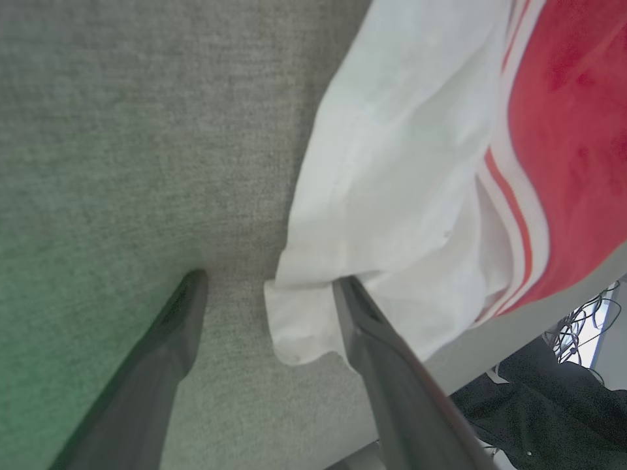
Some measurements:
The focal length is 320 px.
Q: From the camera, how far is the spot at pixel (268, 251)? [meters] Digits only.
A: 0.093
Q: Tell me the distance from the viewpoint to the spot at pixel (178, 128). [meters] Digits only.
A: 0.069
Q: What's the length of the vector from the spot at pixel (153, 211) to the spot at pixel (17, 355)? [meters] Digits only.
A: 0.048
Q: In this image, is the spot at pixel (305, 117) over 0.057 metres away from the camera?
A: Yes.
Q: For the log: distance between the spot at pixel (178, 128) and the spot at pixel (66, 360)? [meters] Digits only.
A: 0.065
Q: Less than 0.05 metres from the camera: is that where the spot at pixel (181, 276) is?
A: No.
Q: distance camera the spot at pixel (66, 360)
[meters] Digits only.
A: 0.074
